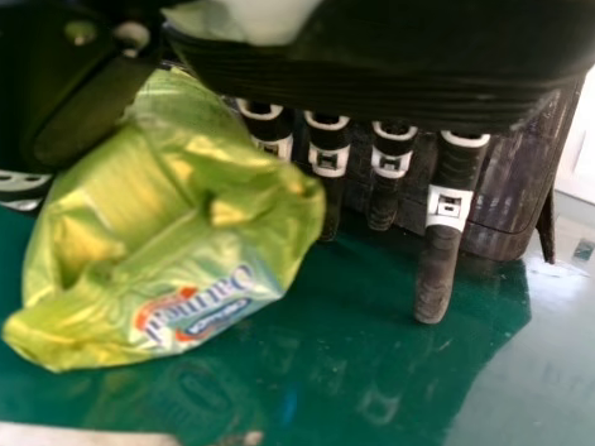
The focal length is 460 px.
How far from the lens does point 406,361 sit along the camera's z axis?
115mm

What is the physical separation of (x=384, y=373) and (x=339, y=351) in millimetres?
13

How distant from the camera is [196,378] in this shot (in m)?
0.096

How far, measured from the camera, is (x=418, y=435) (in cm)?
8.9

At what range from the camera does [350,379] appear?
10.5 cm

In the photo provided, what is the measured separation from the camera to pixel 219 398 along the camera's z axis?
91 mm

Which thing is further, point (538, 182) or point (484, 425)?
point (538, 182)

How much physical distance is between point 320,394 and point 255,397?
0.014 m

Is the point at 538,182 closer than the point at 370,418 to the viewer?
No

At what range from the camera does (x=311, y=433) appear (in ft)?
0.281

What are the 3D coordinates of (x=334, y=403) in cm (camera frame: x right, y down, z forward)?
(0.7, 3.9, 9.6)

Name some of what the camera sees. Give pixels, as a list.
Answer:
- pale strip [73,439]
- packet [174,228]

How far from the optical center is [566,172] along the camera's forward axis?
592mm

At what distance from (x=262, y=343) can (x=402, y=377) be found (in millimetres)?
36

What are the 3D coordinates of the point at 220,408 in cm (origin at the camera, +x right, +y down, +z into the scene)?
(-1.6, 3.7, 8.8)

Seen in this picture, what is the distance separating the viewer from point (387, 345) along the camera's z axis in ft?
0.399
